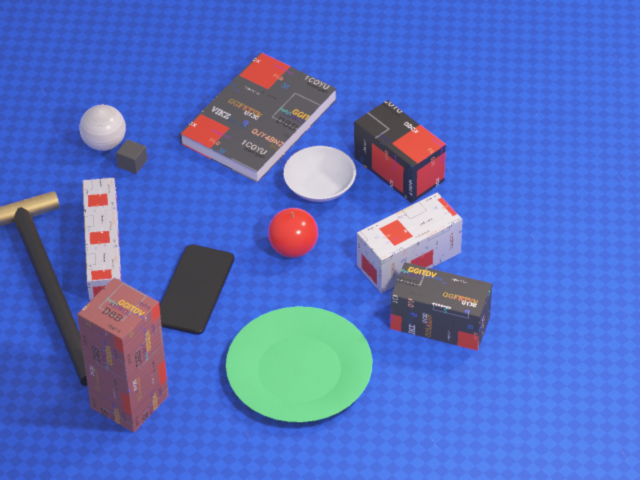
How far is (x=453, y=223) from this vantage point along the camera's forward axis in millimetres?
3065

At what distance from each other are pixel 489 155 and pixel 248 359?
20.14 inches

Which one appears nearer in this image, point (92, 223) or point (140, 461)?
point (140, 461)

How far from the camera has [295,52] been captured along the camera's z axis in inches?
133.59

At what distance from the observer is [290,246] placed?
3.08 meters

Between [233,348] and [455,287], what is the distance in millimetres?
308

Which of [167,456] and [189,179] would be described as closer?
[167,456]

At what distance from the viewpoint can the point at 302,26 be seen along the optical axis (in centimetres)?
343.1

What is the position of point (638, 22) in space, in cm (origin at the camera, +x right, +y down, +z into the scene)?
(48.8, -33.3, 342.6)

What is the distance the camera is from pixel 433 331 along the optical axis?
300.7cm

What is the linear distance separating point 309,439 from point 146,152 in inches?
21.86

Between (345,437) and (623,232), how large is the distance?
528 millimetres

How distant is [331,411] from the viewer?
2924 millimetres

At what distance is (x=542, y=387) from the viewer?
296.5cm

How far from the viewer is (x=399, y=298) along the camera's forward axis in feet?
9.77

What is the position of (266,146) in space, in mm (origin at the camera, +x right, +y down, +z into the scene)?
(-77, -135, 3232)

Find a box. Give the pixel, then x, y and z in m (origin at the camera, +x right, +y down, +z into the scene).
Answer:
[123, 354], at (-0.246, 0.144, 2.801)
